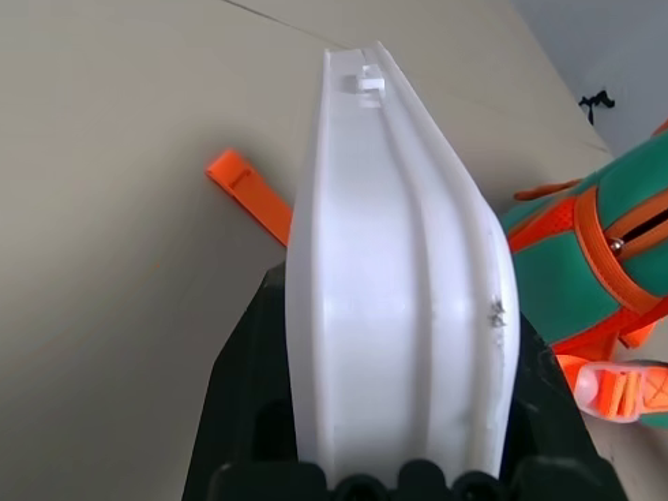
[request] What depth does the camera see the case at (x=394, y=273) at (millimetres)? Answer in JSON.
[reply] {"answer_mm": 72}
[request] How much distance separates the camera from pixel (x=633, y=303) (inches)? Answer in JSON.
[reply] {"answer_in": 10.7}
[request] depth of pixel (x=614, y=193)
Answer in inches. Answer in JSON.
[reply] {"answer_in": 10.8}
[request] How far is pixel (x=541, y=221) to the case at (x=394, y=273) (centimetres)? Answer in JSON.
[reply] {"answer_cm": 25.2}
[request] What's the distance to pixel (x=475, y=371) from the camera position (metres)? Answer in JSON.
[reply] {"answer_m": 0.071}
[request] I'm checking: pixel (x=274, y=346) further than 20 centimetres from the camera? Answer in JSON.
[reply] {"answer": false}
